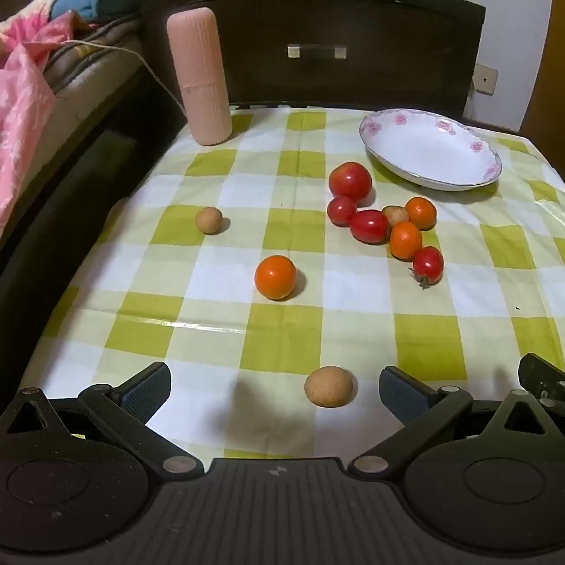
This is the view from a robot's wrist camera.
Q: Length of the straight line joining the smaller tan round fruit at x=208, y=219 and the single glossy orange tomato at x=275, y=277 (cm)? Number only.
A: 9.7
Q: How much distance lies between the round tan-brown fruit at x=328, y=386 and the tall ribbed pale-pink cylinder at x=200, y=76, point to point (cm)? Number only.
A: 35.7
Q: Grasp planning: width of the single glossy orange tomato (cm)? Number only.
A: 3.2
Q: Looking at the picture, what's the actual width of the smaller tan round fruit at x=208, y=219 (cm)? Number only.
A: 2.5
